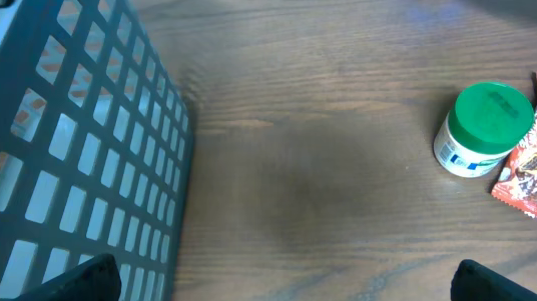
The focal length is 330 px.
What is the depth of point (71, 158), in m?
0.190
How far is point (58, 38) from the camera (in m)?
0.182
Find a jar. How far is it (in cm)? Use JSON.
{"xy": [488, 121], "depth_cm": 28.8}
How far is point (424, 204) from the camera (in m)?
0.349
